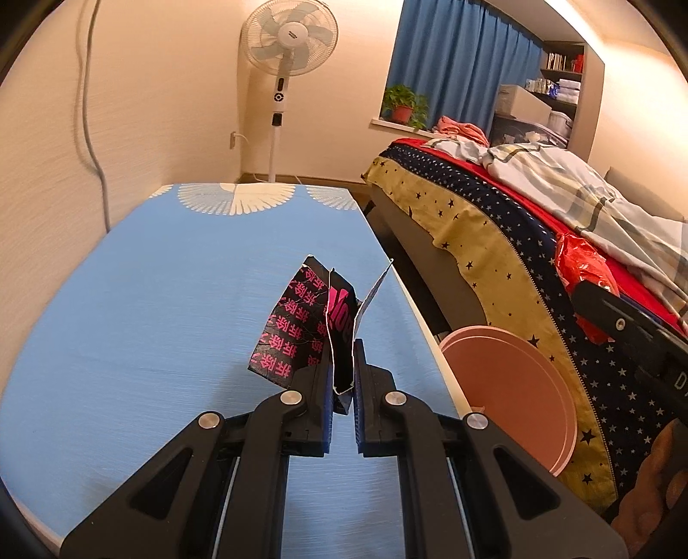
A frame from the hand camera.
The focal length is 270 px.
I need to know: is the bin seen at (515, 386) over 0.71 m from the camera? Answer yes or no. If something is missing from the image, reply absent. no
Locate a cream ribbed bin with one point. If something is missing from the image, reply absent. absent
